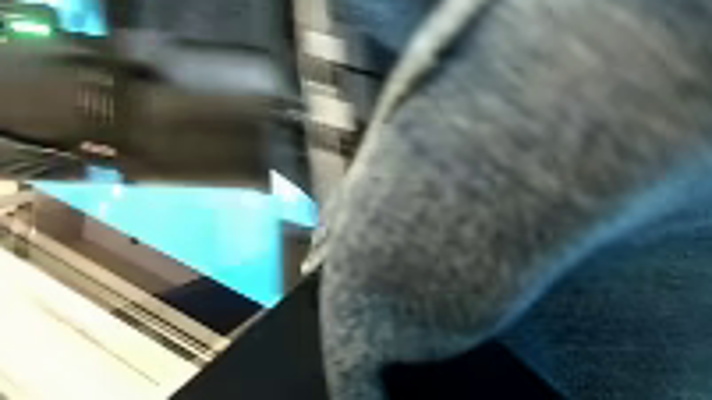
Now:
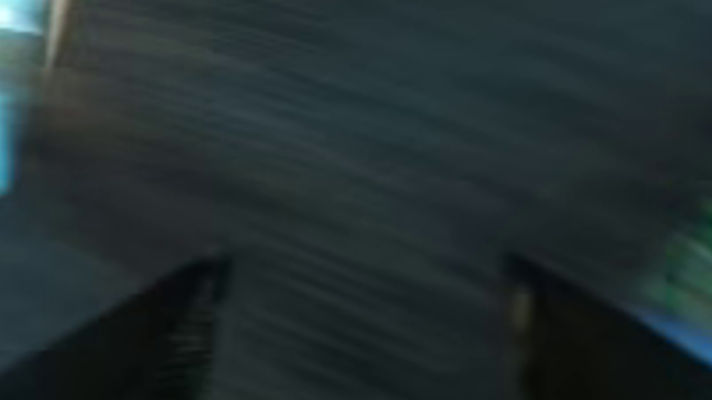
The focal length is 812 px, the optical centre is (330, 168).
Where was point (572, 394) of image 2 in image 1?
on the gripper
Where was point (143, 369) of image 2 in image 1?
on the gripper
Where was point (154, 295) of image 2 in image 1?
on the gripper
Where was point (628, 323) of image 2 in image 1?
on the gripper
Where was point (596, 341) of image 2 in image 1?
on the gripper
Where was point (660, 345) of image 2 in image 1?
on the gripper
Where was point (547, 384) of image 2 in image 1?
on the gripper
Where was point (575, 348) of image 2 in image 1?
on the gripper
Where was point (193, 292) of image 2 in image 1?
on the gripper
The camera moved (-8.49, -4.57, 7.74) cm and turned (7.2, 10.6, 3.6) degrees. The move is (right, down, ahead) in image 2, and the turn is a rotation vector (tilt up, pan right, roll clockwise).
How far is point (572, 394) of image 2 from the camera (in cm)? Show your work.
Match in image 1: it moves with the camera, so can't triangulate
Depth ≈ 11.6 cm
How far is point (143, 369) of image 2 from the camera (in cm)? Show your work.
Match in image 1: it moves with the camera, so can't triangulate
Depth ≈ 12.6 cm
